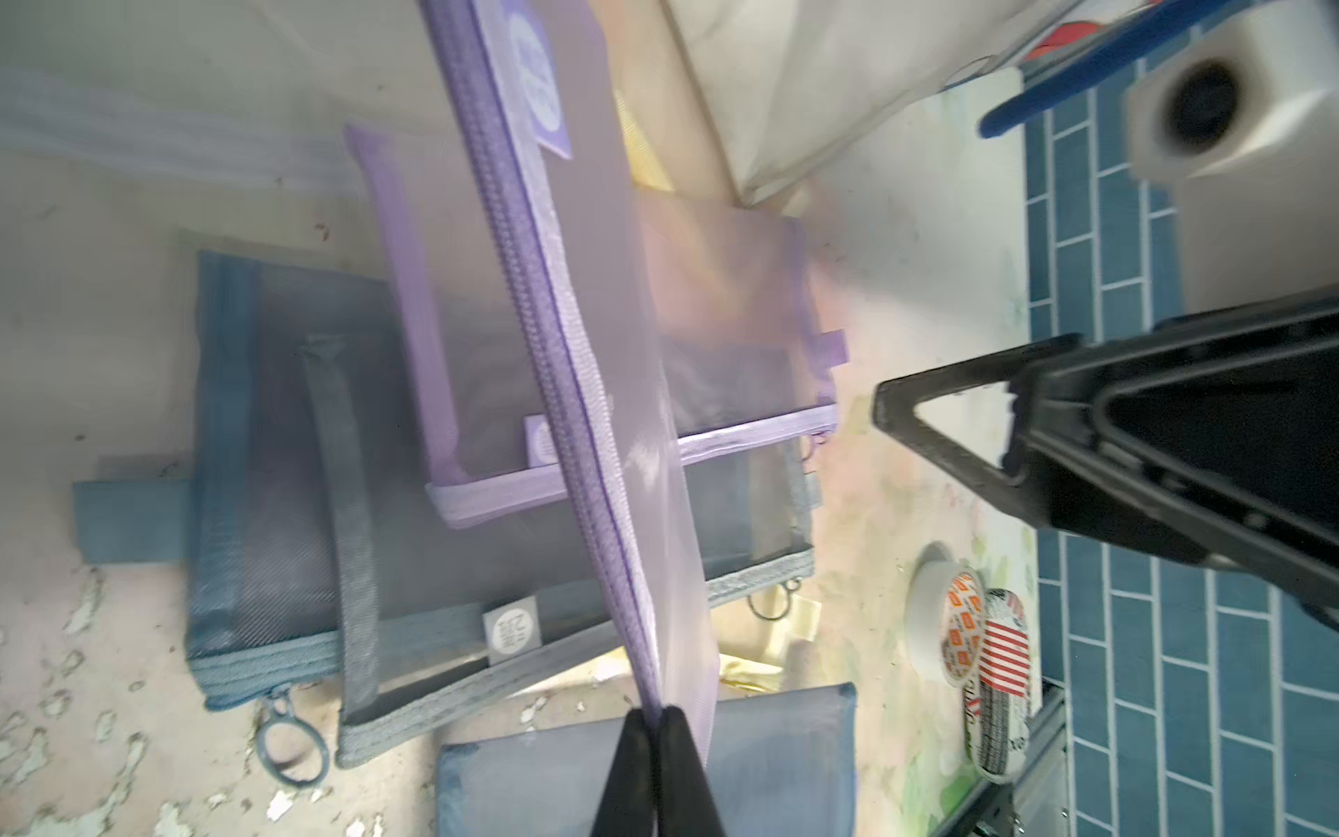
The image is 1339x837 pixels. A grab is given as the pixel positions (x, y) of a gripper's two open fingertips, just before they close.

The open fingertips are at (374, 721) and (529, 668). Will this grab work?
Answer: No

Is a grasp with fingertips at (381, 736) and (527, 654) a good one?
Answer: No

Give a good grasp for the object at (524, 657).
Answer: [[455, 781], [466, 603]]

